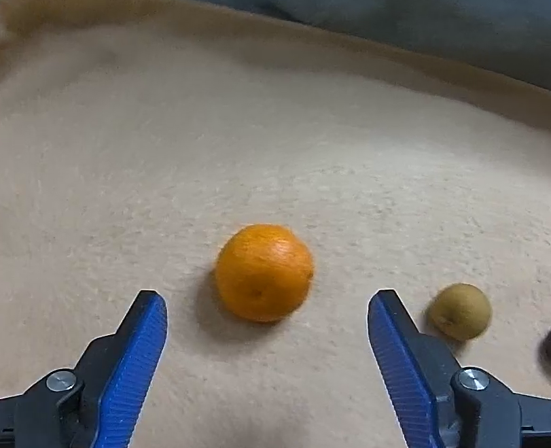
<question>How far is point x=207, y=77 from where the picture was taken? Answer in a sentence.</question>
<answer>The z-distance from the camera to point x=207, y=77 is 22.0 centimeters.</answer>
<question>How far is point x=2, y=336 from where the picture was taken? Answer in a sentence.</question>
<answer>The z-distance from the camera to point x=2, y=336 is 13.7 centimeters.</answer>
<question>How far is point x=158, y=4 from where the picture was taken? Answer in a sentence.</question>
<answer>The z-distance from the camera to point x=158, y=4 is 21.2 centimeters.</answer>
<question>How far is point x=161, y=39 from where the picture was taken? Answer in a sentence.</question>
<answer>The z-distance from the camera to point x=161, y=39 is 22.1 centimeters.</answer>
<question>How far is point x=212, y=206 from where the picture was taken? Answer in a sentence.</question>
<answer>The z-distance from the camera to point x=212, y=206 is 18.5 centimeters.</answer>
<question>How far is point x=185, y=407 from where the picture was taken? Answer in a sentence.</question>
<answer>The z-distance from the camera to point x=185, y=407 is 14.3 centimeters.</answer>
